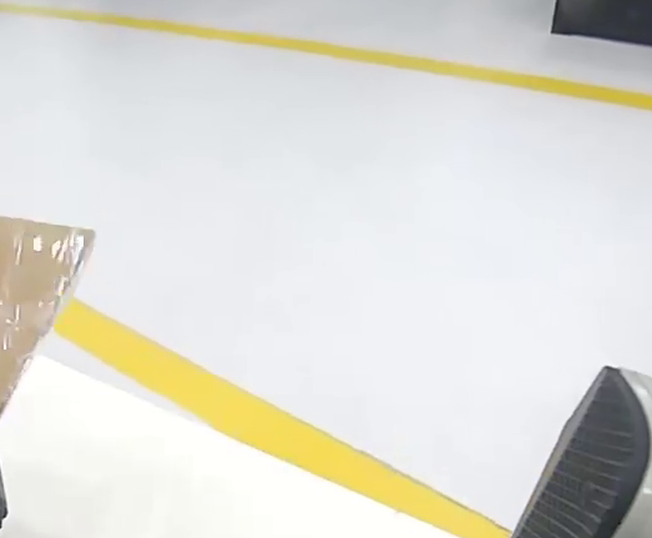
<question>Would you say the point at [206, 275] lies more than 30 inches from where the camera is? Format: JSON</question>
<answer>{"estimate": true}</answer>
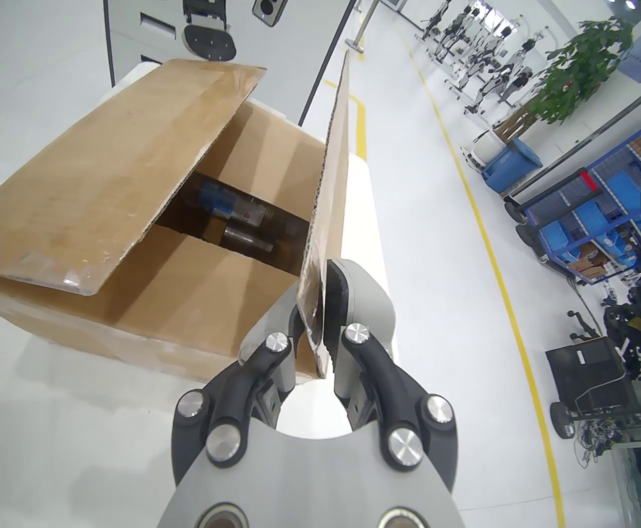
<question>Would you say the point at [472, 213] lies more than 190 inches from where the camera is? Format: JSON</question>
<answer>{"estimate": false}</answer>
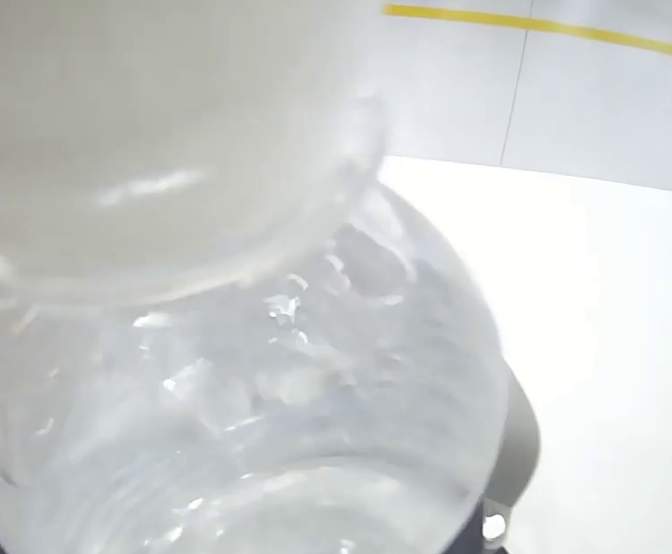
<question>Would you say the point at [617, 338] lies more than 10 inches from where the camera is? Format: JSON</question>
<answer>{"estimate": false}</answer>
